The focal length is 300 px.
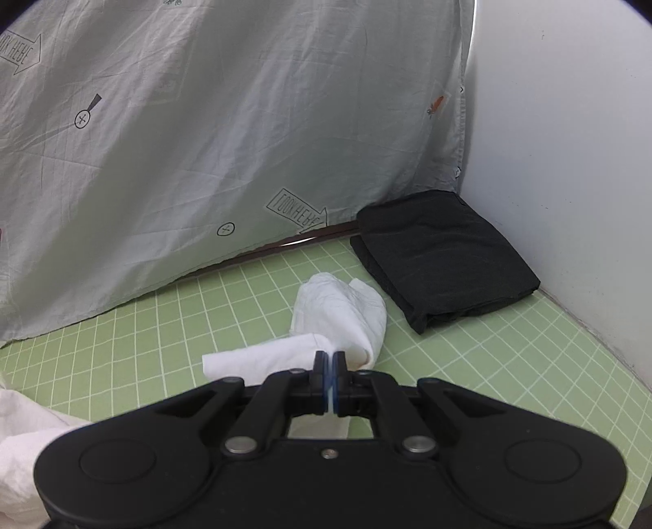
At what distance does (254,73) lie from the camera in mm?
326

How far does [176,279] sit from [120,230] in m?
0.136

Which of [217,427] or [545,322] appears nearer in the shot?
[217,427]

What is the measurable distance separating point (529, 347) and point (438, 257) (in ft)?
0.644

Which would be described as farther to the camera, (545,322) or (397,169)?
(397,169)

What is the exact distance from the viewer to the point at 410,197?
532mm

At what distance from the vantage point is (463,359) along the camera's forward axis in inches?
13.64

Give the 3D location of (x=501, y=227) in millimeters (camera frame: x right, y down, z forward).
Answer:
(326, -103, 512)

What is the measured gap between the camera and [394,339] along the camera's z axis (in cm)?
37.7

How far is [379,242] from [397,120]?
216 mm

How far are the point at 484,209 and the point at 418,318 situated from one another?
32.2cm

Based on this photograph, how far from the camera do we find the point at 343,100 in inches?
15.36

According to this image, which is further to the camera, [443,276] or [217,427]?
[443,276]

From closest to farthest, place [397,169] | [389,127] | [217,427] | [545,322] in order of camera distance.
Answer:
1. [217,427]
2. [545,322]
3. [389,127]
4. [397,169]

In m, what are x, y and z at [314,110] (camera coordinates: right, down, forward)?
(-0.025, -0.241, 0.380)

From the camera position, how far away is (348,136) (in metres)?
0.436

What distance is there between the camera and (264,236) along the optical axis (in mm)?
474

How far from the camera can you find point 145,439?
0.050 meters

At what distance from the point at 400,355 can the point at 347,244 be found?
27.0 cm

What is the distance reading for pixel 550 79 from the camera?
1.004ft

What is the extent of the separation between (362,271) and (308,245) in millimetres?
126

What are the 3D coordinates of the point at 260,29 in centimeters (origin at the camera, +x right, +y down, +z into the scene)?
(-9.5, -33.4, 29.0)

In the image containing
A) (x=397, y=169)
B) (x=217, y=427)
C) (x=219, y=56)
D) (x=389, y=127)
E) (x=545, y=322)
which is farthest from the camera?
(x=397, y=169)
